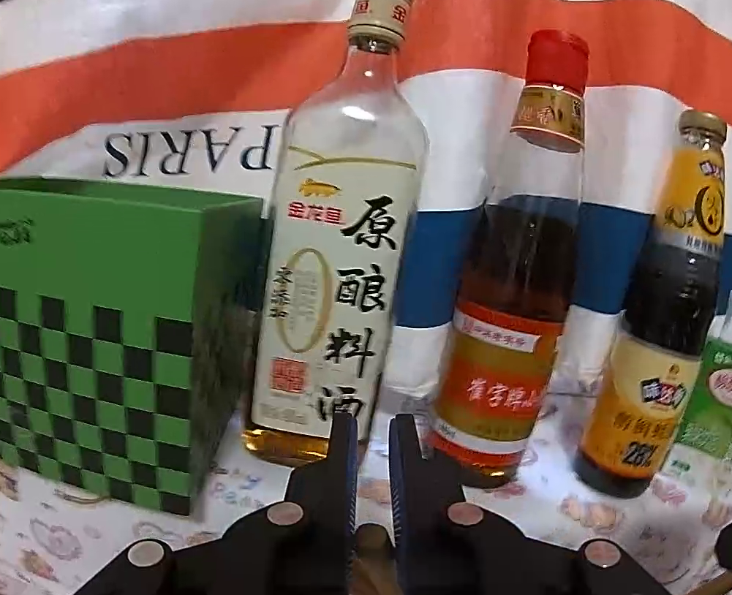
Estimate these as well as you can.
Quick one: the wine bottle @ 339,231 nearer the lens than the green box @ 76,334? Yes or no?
No
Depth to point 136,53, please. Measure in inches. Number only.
8.1
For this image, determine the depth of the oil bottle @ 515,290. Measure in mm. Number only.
215
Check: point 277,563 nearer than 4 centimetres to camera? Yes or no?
No
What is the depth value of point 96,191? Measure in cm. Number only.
25.5
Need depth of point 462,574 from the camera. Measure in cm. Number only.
6.7
